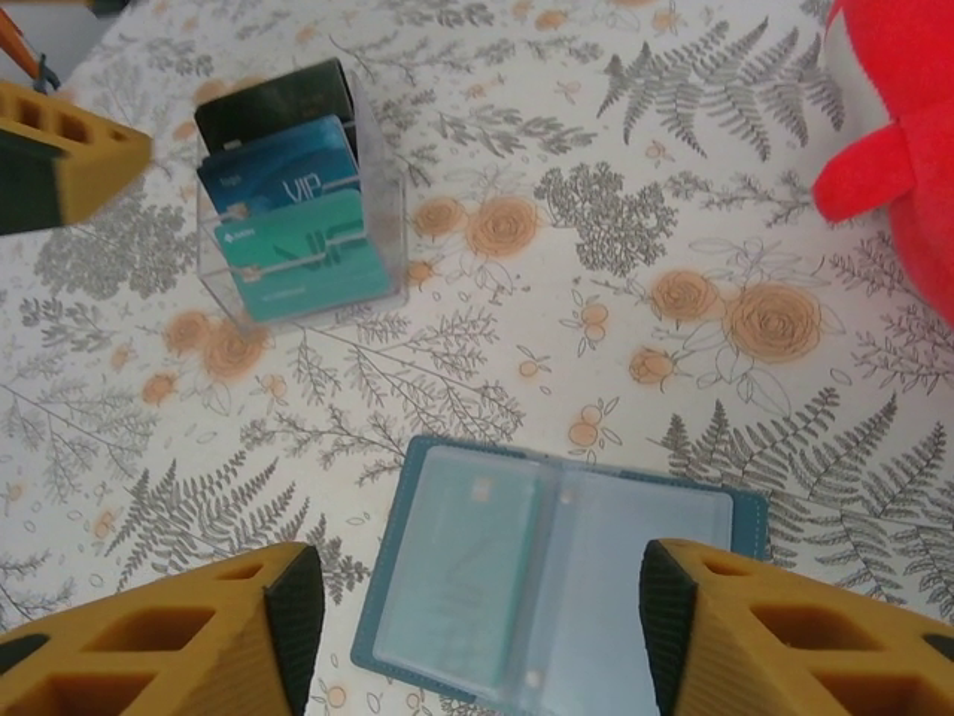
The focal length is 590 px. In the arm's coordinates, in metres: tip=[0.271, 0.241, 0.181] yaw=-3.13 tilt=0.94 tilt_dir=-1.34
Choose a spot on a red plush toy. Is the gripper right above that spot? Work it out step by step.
Red plush toy: at (889, 48)
Going straight down, the gripper lands at: (604, 611)
Offset right in the image ≈ 0.136 m
Offset up in the image ≈ 0.193 m
Image right, in the arm's axes = (cos(yaw), sin(yaw)) = (cos(-3.13), sin(-3.13)) = (-1.000, -0.012)
Image up, in the arm's axes = (-sin(yaw), cos(yaw)) = (0.012, -1.000)
Move = offset right × image right + offset up × image up = 0.136 × (-1.000, -0.012) + 0.193 × (0.012, -1.000) = (-0.134, -0.195) m
Target = tip + move = (0.271, 0.241) + (-0.134, -0.195) = (0.137, 0.046) m
Distance to move = √((-0.134)² + (-0.195)²) = 0.237 m
Lined up (within 0.02 m)? 0.237 ≥ 0.02, so no
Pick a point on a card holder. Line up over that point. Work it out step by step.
Card holder: at (501, 604)
Going straight down, the gripper lands at: (604, 611)
Offset right in the image ≈ -0.041 m
Offset up in the image ≈ 0.003 m
Image right, in the arm's axes = (cos(yaw), sin(yaw)) = (cos(-3.13), sin(-3.13)) = (-1.000, -0.012)
Image up, in the arm's axes = (-sin(yaw), cos(yaw)) = (0.012, -1.000)
Move = offset right × image right + offset up × image up = -0.041 × (-1.000, -0.012) + 0.003 × (0.012, -1.000) = (0.041, -0.003) m
Target = tip + move = (0.271, 0.241) + (0.041, -0.003) = (0.312, 0.238) m
Distance to move = √(0.041² + (-0.003)²) = 0.041 m
Lined up to begin with (within 0.02 m)? 0.041 ≥ 0.02, so no
